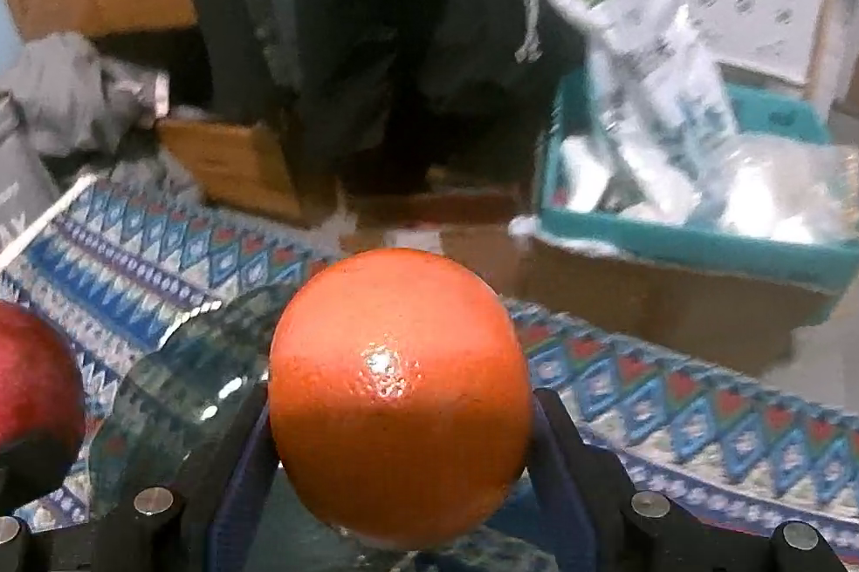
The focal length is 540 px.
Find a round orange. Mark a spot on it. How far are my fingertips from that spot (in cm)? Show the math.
Where the fingertips would meet: pixel (406, 412), depth: about 12.9 cm
Round orange: pixel (400, 381), depth: about 9.0 cm
Ahead = object depth - fingertip depth = 9.0 - 12.9 = -3.9 cm
Right of the fingertips: about -0.1 cm
Down from the fingertips: about -1.7 cm
Distance = sqrt(ahead^2 + right^2 + down^2) = sqrt((-3.9)^2 + (-0.1)^2 + (-1.7)^2) = 4.3 cm
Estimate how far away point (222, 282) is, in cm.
44.0
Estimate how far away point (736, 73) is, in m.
0.583
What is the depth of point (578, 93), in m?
0.586
